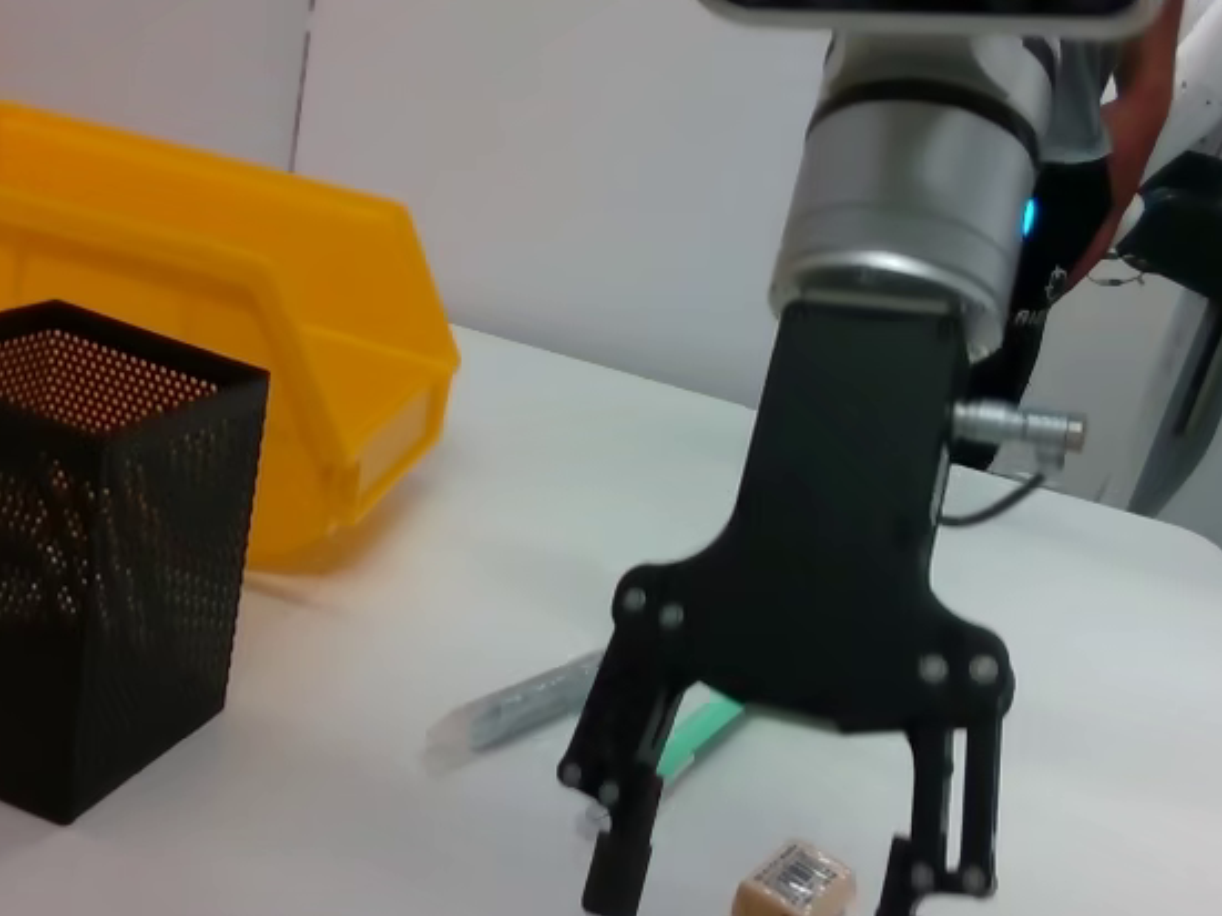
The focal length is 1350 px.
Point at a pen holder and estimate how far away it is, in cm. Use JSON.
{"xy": [94, 444], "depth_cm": 30.7}
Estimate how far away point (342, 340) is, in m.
0.57
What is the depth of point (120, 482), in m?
0.32
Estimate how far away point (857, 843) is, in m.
0.42
